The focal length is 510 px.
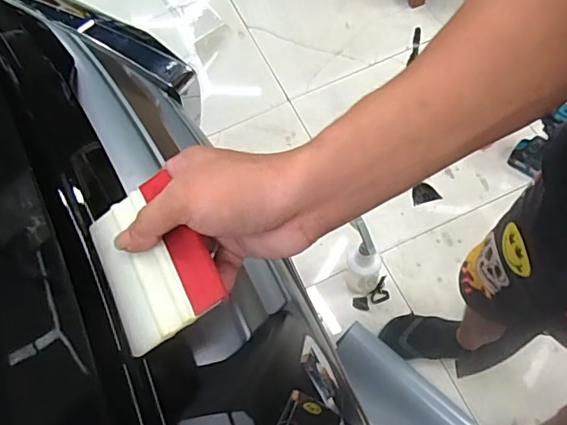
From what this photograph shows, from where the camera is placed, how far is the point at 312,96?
1.723 metres

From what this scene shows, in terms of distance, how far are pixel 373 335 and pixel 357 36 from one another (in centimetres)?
109.9

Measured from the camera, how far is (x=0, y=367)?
3.335 feet

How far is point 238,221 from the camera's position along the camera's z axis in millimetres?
289

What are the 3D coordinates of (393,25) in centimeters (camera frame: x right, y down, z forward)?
(39.9, -67.8, 183.5)

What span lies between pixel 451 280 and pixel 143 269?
118.4cm

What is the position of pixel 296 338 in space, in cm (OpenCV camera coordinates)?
(1.1, 11.2, 45.1)

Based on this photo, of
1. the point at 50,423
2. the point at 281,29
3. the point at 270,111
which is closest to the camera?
the point at 50,423

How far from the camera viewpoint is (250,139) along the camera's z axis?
1.709 metres

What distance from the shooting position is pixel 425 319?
1308 millimetres

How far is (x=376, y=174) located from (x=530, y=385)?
114.4 centimetres

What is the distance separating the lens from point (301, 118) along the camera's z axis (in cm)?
173.3

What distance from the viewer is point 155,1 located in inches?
81.61

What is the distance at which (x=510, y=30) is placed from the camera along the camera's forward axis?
30.0 cm

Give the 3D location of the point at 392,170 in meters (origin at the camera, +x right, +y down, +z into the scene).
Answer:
(0.065, -0.025, 0.302)

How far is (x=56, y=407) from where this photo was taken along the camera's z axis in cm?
105.8

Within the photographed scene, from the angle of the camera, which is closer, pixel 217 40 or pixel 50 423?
pixel 50 423

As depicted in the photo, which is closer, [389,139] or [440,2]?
[389,139]

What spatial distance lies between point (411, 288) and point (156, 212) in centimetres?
115.8

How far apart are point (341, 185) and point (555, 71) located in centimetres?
14.5

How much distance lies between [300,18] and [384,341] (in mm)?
1234

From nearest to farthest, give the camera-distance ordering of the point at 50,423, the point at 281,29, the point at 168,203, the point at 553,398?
1. the point at 168,203
2. the point at 50,423
3. the point at 553,398
4. the point at 281,29

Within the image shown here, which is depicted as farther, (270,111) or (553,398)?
(270,111)
